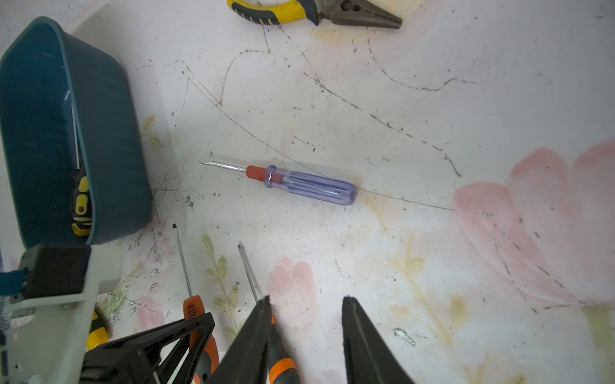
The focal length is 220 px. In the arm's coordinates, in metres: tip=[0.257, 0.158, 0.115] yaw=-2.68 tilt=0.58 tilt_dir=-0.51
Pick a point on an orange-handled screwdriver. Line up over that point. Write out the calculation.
Orange-handled screwdriver: pixel (208, 363)
Spot straight below the gripper: (345, 249)
Error right in the image ≈ -0.129 m
Error up in the image ≈ -0.109 m
Image right, in the arm's axes = (cos(yaw), sin(yaw)) = (cos(-2.68), sin(-2.68)) = (-0.895, -0.445)
Image up, in the arm's axes = (-sin(yaw), cos(yaw)) = (0.445, -0.895)
Move = error right · image right + error up · image up = -0.129 · (-0.895, -0.445) + (-0.109) · (0.445, -0.895) = (0.067, 0.155) m
Target = tip + move = (0.257, 0.158) + (0.067, 0.155) = (0.324, 0.313) m
Distance to move = √(0.067² + 0.155²) = 0.169 m
Lined up before the move (within 0.02 m)? 0.169 ≥ 0.02, so no
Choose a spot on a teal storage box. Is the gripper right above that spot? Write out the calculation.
Teal storage box: pixel (75, 88)
Spot straight below the gripper: (345, 249)
Error right in the image ≈ -0.257 m
Error up in the image ≈ 0.142 m
Image right, in the arm's axes = (cos(yaw), sin(yaw)) = (cos(-2.68), sin(-2.68)) = (-0.895, -0.445)
Image up, in the arm's axes = (-sin(yaw), cos(yaw)) = (0.445, -0.895)
Move = error right · image right + error up · image up = -0.257 · (-0.895, -0.445) + 0.142 · (0.445, -0.895) = (0.293, -0.013) m
Target = tip + move = (0.257, 0.158) + (0.293, -0.013) = (0.550, 0.145) m
Distance to move = √(0.293² + (-0.013)²) = 0.293 m
Lined up (within 0.02 m)? 0.293 ≥ 0.02, so no
